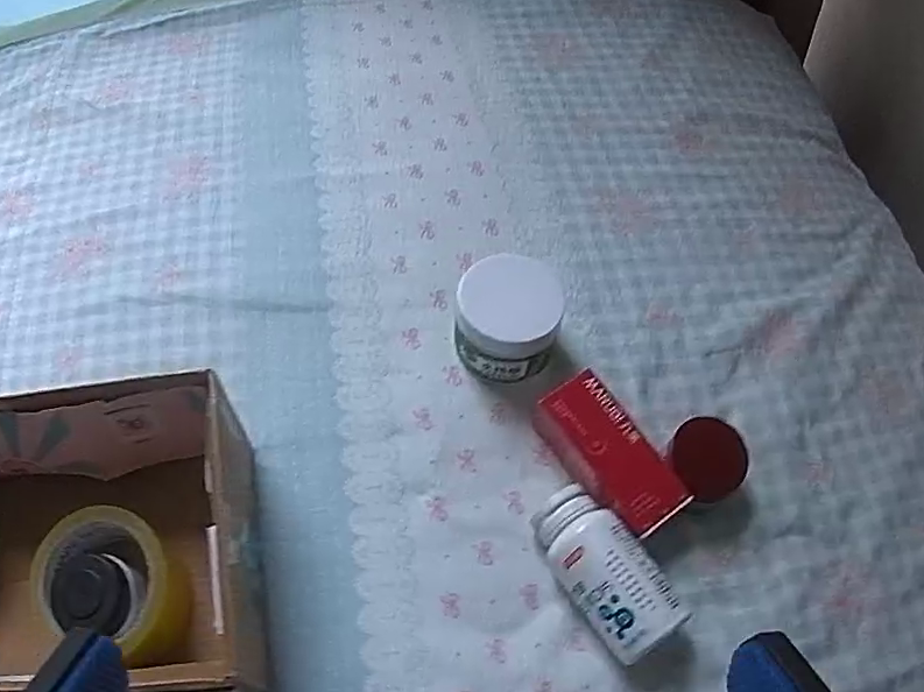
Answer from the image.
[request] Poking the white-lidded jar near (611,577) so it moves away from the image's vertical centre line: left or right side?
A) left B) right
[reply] A) left
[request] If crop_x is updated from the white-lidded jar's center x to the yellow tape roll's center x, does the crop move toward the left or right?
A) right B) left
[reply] B) left
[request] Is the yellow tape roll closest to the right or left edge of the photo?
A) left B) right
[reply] A) left
